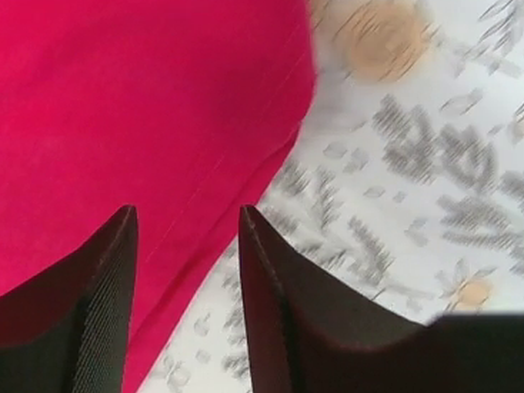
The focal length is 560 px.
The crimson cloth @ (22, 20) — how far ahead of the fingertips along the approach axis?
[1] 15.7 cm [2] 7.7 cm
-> [2]
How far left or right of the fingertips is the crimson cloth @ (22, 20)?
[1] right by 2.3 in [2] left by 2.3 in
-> [2]
